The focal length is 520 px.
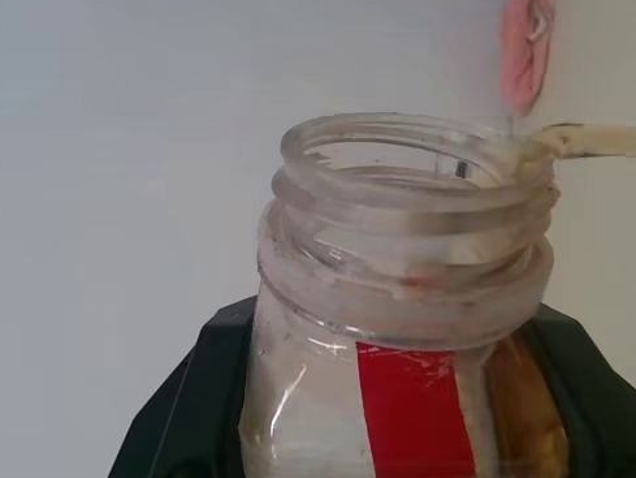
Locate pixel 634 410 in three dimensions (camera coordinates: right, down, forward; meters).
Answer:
(0.040, 0.022, 0.062)

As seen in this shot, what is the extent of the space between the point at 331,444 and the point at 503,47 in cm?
71.5

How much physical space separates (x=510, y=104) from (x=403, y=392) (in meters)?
0.671

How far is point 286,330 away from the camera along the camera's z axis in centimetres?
6.8

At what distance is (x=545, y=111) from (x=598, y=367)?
1.936 ft

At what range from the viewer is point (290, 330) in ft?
0.223

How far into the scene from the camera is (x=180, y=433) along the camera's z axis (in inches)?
2.40

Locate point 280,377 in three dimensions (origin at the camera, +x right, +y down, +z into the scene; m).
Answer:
(-0.005, 0.018, 0.065)

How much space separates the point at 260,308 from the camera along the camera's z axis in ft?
0.237

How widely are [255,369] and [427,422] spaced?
2.3 cm

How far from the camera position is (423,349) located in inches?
2.51

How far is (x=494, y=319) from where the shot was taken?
2.60 inches

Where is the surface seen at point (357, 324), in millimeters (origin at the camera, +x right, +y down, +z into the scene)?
(5, 11, 64)

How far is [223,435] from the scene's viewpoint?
6.1 cm

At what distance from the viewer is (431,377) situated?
2.45 inches

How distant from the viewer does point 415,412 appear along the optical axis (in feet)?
0.197

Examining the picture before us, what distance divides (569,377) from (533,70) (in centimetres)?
63.2
